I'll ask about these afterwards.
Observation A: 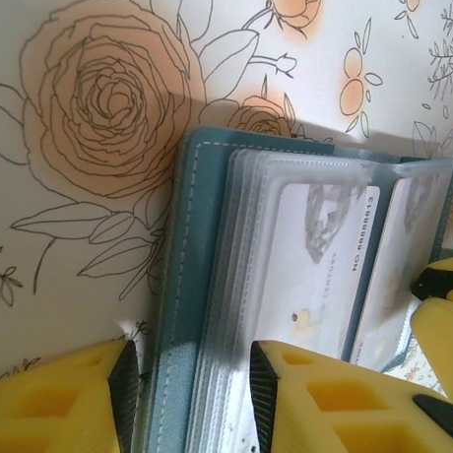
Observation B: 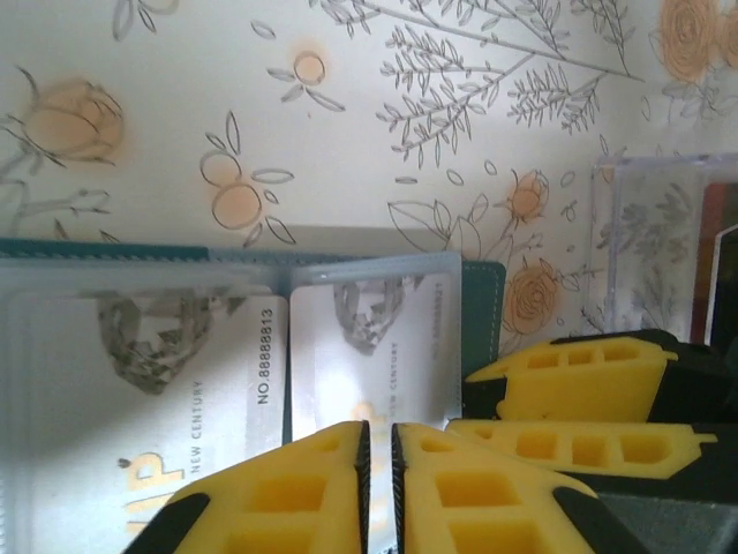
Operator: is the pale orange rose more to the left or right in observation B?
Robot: right
